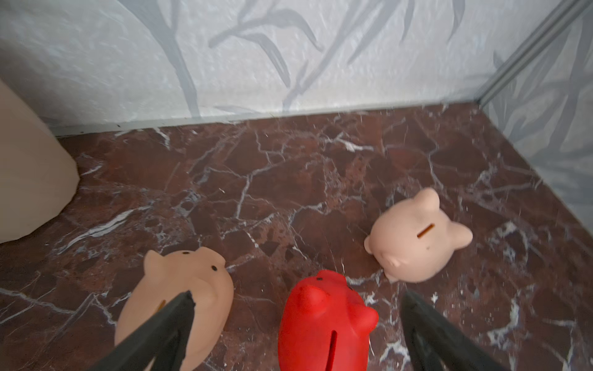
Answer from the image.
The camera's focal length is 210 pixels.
Sweeping your eyes across from the right edge, would the peach-tan plastic piggy bank located at x=412, y=241 be seen after or before the midpoint? Answer: before
With 12 o'clock as straight ahead, which is closer to the direction of the peach-tan plastic piggy bank located at x=412, y=241 for a viewer in front of the camera looking back at it: 3 o'clock or 9 o'clock? Answer: 9 o'clock
